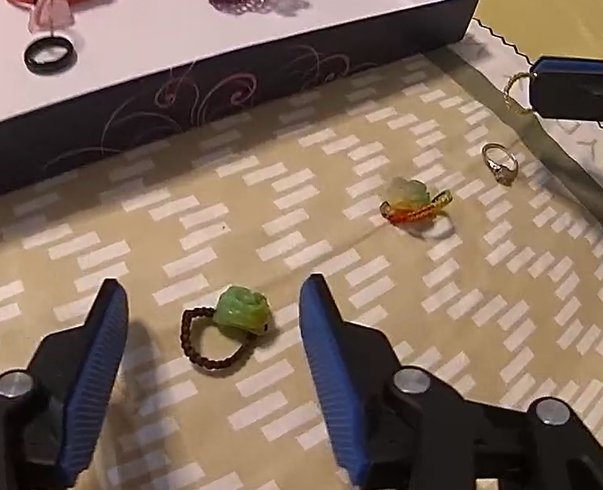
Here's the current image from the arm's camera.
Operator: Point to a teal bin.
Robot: This photo doesn't show any teal bin.
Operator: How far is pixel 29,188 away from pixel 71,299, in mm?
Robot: A straight line from pixel 29,188 to pixel 71,299 would be 45 millimetres long.
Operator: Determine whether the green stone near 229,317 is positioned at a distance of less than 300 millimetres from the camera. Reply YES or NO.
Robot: YES
